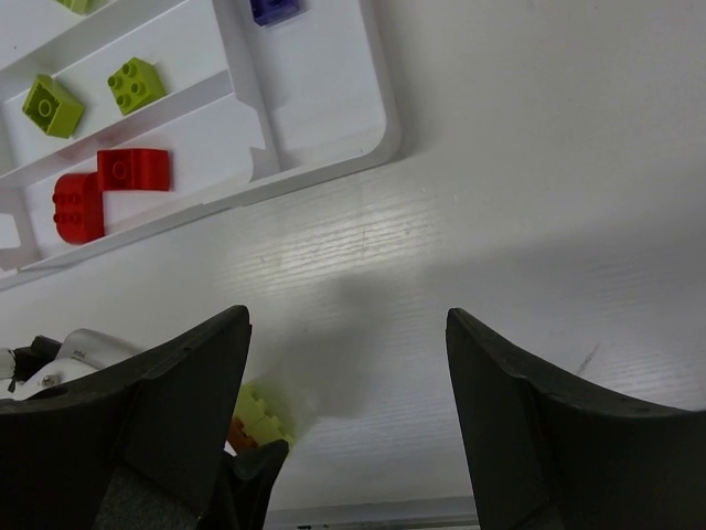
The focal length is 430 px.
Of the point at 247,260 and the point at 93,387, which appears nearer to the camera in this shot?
the point at 93,387

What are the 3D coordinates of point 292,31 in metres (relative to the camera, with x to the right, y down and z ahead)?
(-0.049, -0.161, 0.301)

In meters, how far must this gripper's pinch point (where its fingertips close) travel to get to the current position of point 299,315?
0.178

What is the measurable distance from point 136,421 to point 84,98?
15.06 inches

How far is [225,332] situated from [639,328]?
0.241m

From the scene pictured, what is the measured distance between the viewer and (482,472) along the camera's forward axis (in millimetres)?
102

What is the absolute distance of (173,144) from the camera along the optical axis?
1.109 feet

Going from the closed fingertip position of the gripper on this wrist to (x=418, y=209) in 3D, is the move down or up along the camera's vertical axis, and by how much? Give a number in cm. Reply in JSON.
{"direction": "up", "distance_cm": 5.4}

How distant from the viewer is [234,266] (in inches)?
13.17

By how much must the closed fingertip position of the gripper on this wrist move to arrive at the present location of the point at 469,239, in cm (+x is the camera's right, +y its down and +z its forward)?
(7.4, -3.4, 13.0)

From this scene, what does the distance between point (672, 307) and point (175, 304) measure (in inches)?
13.76

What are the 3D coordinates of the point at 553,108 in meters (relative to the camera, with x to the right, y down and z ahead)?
(0.114, -0.092, 0.257)

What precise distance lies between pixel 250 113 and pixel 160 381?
0.268 meters

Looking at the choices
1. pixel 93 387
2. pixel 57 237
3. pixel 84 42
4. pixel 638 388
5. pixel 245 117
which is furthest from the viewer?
pixel 57 237

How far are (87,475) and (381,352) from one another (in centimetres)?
24.8

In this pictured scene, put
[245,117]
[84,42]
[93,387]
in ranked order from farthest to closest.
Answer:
[84,42], [245,117], [93,387]

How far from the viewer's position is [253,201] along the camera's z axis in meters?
0.316

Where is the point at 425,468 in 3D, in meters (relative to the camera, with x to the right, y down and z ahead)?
(0.044, 0.145, 0.302)

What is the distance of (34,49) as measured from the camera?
0.341m

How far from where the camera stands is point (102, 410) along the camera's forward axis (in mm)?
67

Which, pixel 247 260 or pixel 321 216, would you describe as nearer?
pixel 321 216

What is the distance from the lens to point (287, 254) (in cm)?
32.0

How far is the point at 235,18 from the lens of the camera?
0.298 meters

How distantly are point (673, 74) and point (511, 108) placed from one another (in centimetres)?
8.6

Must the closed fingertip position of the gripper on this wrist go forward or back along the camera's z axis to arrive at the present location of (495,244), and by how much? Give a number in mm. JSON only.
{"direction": "forward", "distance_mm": 125}

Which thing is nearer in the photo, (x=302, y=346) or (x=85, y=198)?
(x=302, y=346)

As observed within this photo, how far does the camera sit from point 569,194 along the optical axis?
0.850ft
